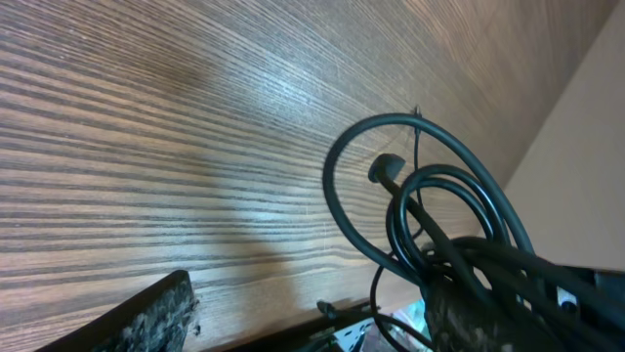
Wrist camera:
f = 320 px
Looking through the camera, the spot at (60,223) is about 16cm away.
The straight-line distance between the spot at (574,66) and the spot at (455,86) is 48cm.
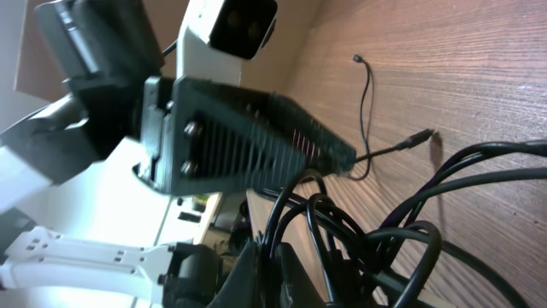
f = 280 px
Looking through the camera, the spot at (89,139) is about 20cm away.
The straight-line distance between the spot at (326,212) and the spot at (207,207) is 220cm.
